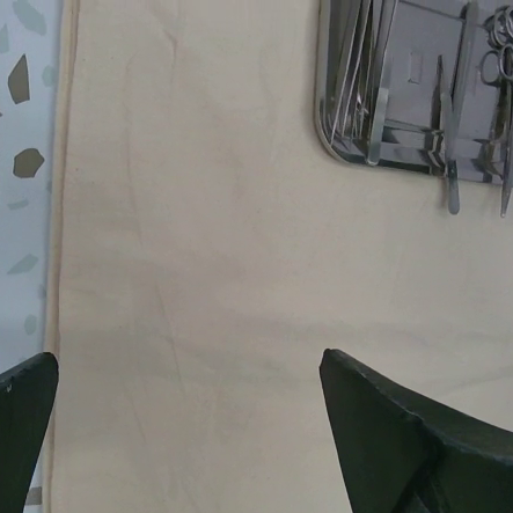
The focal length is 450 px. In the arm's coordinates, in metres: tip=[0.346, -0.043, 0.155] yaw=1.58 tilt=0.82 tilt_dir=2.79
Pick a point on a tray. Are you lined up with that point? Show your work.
Tray: at (427, 26)
Where the gripper would land, going straight down: (116, 301)
Gap right in the picture ≈ 0.239 m
Gap up in the picture ≈ 0.203 m
Picture right, in the arm's axes = (cos(yaw), sin(yaw)) = (cos(1.58), sin(1.58)) = (-0.009, 1.000)
Picture up, in the arm's axes = (-sin(yaw), cos(yaw)) = (-1.000, -0.009)
Move = gap right × picture right + gap up × picture up = 0.239 × (-0.009, 1.000) + 0.203 × (-1.000, -0.009) = (-0.205, 0.237) m
New position = tip + move = (0.346, -0.043) + (-0.205, 0.237) = (0.141, 0.194) m
Distance to move = √((-0.205)² + 0.237²) = 0.313 m
Lined up (within 0.02 m)? 0.313 ≥ 0.02, so no
